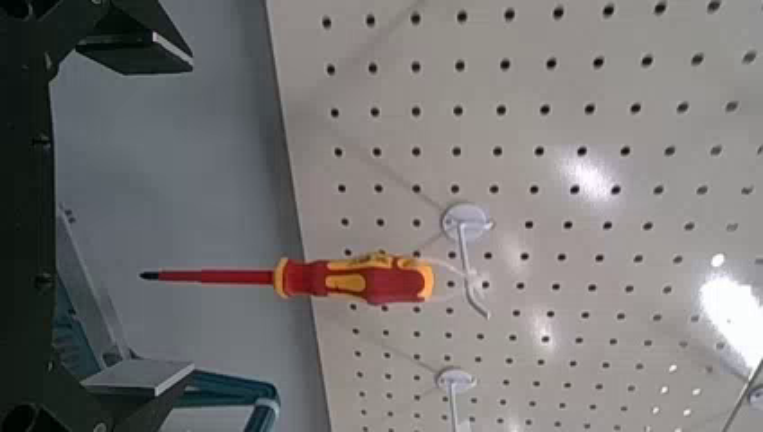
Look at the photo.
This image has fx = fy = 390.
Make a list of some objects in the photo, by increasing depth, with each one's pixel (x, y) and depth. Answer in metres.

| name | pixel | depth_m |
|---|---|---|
| white pegboard | [614, 150] | 0.268 |
| white pegboard hook | [463, 224] | 0.296 |
| white pegboard hook | [452, 380] | 0.381 |

